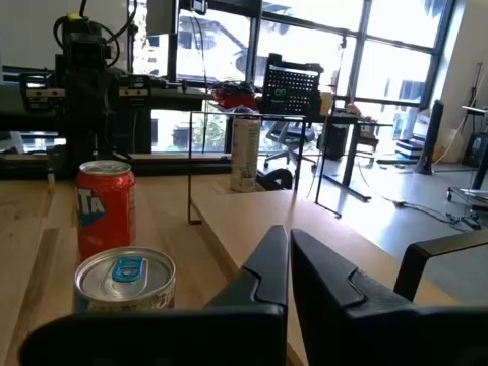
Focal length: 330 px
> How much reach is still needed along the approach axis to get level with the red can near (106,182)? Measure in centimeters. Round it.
It's 23 cm.
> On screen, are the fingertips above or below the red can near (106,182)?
In the shot, the fingertips are below the red can near (106,182).
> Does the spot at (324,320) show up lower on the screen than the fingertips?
Yes.
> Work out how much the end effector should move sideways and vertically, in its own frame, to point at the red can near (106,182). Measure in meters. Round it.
You'd move 0.18 m to the left and 0.07 m down.
